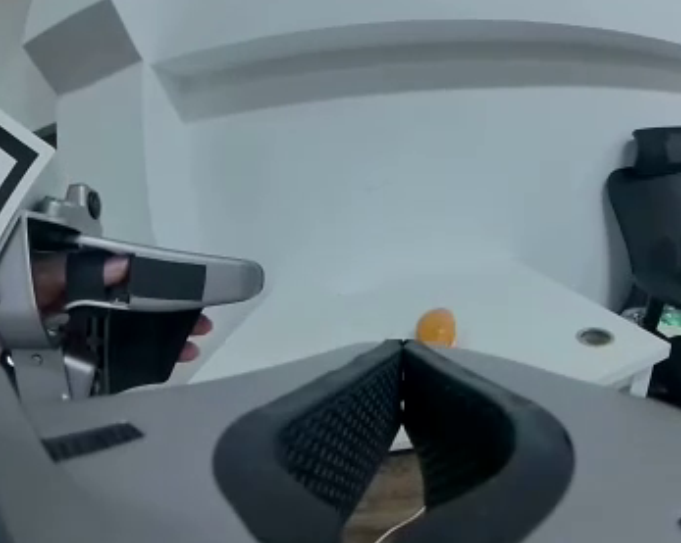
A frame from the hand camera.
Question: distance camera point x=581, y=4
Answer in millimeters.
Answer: 438 millimetres

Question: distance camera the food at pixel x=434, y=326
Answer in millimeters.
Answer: 479 millimetres

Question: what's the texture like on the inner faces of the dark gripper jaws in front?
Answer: they have a bumpy, grid-like texture.

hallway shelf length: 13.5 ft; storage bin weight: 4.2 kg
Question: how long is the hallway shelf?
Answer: the hallway shelf is 13.5 ft long.

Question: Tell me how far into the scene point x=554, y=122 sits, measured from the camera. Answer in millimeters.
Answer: 695 millimetres

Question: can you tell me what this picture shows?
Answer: a gripper's view of a white table with a small orange object on it, with a hand in another gripper device on the left and a black office chair on the right.

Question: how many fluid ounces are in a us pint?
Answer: there are 16 us fluid ounces in a us pint.

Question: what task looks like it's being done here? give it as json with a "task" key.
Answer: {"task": "reaching toward the orange object on the white table with hand-held grippers"}

